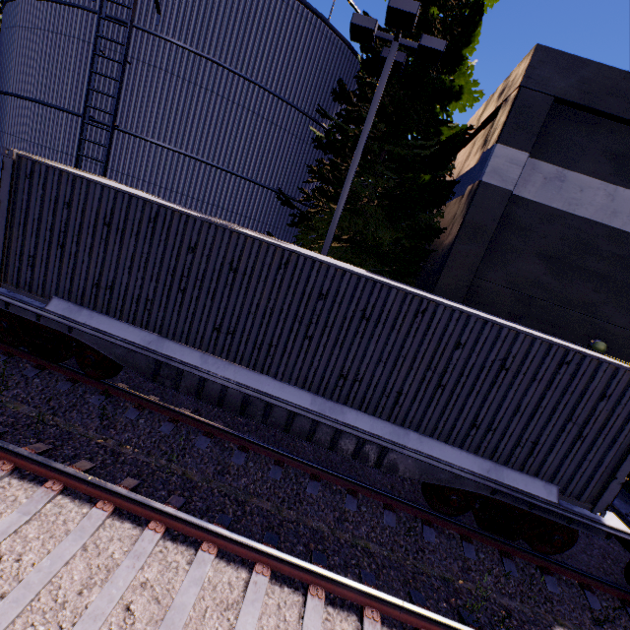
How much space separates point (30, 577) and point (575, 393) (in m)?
7.89

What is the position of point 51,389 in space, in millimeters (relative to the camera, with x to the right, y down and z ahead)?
(-5231, 1476, 6258)

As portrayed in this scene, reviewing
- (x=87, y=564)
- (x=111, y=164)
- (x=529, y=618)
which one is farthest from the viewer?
(x=111, y=164)

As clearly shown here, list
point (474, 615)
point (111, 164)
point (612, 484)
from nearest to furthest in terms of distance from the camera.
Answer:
1. point (474, 615)
2. point (612, 484)
3. point (111, 164)

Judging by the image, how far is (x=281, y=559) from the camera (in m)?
4.28

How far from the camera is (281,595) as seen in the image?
408cm

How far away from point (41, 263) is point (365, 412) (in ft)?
22.5

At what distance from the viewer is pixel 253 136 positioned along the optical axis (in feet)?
38.3

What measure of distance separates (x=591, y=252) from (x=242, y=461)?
10928mm

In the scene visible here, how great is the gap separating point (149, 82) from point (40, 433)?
36.1ft

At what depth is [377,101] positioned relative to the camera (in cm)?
830

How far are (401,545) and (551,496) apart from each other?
110 inches

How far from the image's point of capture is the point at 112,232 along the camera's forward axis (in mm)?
5859

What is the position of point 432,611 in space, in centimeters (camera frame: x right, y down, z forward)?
(170, 430, 456)

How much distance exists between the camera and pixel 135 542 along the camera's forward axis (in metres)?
4.09

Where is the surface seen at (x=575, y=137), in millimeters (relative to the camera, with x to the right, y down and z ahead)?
(7155, -4883, 8656)

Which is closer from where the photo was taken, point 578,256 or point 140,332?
point 140,332

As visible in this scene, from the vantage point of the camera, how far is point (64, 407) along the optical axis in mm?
5984

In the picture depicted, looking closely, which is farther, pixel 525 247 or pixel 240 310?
pixel 525 247

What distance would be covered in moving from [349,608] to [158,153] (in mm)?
13130

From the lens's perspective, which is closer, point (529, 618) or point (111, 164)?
point (529, 618)

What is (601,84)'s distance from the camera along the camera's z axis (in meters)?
8.15

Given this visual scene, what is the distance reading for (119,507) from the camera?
4453 millimetres
